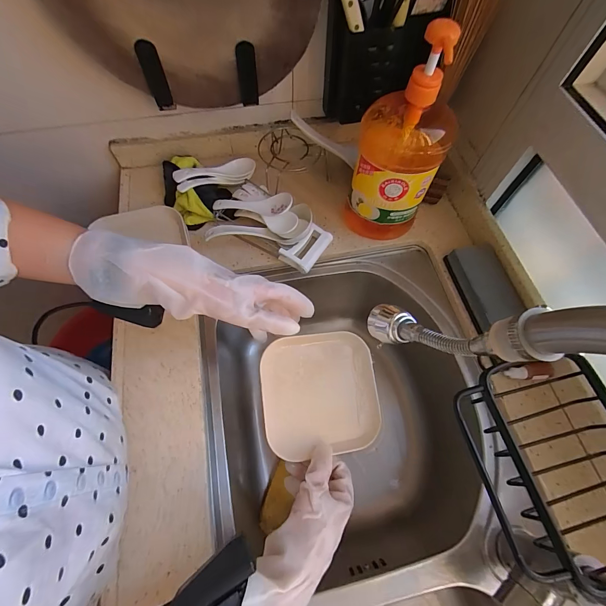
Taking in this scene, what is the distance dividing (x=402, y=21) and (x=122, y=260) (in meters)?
0.474

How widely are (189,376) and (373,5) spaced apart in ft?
1.812

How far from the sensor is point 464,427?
269mm

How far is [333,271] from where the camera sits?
543 mm

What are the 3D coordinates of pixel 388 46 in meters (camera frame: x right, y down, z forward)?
(0.120, -0.361, 0.440)

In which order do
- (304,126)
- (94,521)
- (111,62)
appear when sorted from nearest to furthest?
(94,521) < (111,62) < (304,126)

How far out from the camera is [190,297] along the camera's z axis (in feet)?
1.041

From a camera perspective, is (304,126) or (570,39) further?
(304,126)

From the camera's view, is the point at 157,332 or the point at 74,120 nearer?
the point at 157,332

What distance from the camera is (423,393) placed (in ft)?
2.614

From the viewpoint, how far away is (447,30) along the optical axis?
306mm

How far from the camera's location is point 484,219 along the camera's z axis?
0.505 metres

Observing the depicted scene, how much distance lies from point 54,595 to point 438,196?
641 millimetres

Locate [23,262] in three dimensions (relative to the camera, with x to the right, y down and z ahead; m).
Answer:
(-0.268, -0.039, 0.300)

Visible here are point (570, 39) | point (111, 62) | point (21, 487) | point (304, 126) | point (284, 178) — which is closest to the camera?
point (21, 487)

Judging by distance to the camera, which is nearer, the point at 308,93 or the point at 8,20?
the point at 8,20

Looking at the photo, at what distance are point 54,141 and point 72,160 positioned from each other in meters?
0.035

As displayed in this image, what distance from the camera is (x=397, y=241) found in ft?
1.763

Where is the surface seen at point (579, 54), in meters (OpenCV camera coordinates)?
(0.306, -0.274, 0.346)

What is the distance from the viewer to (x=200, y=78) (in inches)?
17.37

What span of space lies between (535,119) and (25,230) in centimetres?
60.2

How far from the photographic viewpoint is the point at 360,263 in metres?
0.544

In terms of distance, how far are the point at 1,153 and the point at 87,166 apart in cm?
11.7
